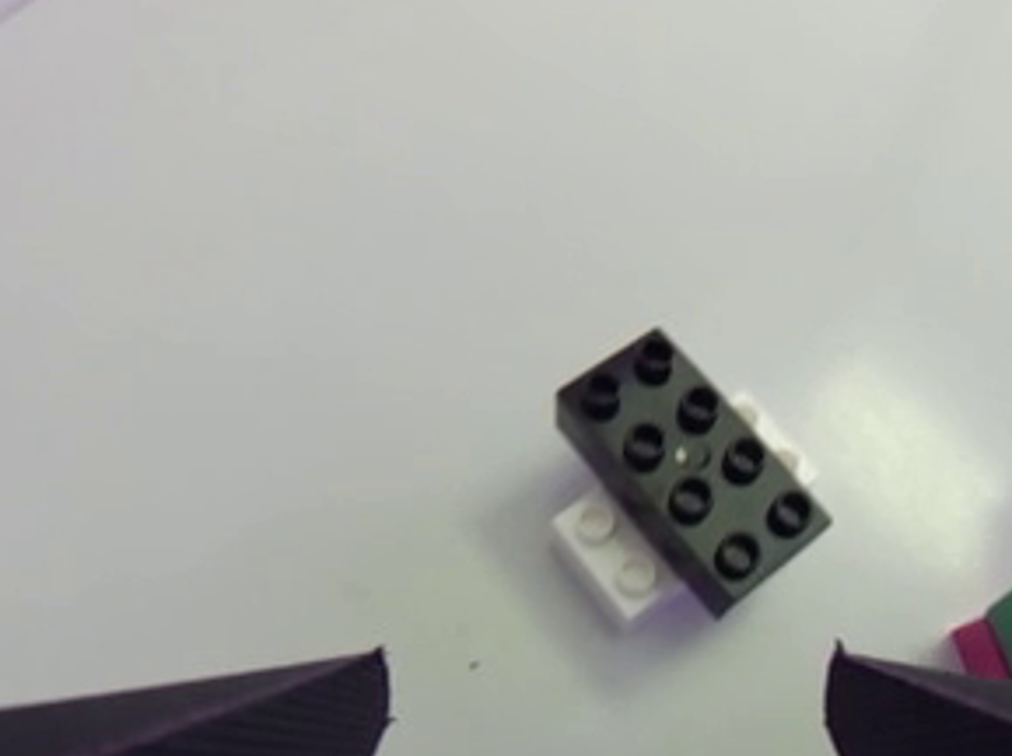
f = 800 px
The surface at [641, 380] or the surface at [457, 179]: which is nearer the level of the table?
the surface at [457, 179]
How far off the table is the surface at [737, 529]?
about 4.0 cm
